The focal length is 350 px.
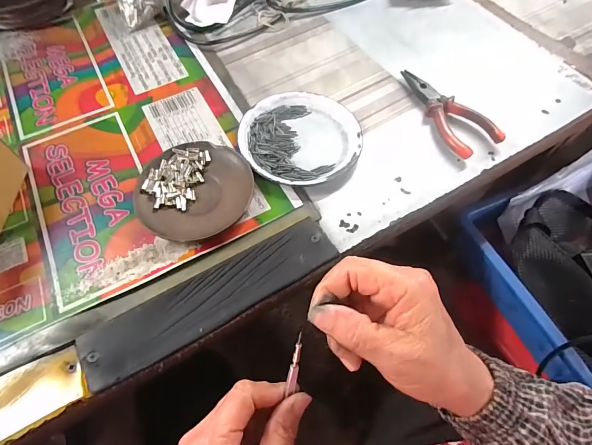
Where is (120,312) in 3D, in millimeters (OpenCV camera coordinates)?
(-150, 77, 297)

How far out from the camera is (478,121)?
0.398 meters

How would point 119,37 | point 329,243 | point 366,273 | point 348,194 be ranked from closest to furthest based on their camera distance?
1. point 366,273
2. point 329,243
3. point 348,194
4. point 119,37

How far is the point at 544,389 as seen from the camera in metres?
0.225

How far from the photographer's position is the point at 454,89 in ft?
1.493

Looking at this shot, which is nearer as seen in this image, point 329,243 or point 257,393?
point 257,393

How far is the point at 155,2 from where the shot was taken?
484 mm

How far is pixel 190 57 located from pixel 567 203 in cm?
58.0

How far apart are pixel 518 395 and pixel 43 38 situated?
664mm

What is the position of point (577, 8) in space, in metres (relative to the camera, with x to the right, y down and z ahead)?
(0.429, -0.327, 0.529)

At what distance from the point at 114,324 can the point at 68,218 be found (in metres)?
0.129

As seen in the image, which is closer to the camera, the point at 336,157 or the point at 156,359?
the point at 156,359

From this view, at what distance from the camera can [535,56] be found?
48.0 cm

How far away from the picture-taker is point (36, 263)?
32.5 centimetres

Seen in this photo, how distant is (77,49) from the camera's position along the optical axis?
1.538 ft

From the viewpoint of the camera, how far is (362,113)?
41.8cm

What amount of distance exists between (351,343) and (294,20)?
1.579 feet

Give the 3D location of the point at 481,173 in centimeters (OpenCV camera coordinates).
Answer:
(20.4, -5.4, 38.2)

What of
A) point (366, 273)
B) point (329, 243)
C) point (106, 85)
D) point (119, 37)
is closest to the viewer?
point (366, 273)

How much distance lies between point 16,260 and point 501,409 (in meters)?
0.409

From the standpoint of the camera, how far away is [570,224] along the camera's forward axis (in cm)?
51.4

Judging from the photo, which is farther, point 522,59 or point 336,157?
point 522,59

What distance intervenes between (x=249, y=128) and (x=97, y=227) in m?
0.189
